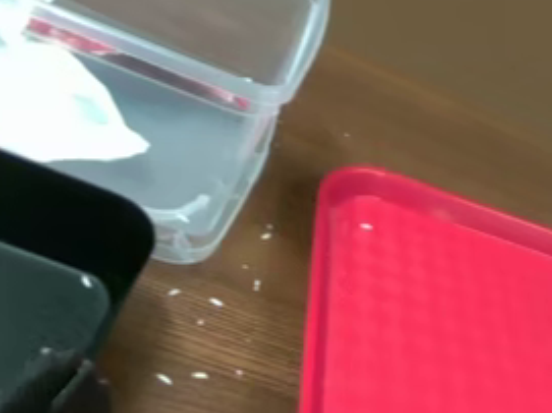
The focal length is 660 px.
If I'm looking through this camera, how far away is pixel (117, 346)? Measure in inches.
11.7 in.
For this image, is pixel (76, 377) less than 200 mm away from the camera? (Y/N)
Y.
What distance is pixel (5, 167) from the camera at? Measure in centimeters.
29.9 cm.
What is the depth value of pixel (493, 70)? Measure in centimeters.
58.8 cm.
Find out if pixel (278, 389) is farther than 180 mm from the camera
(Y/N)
Y.
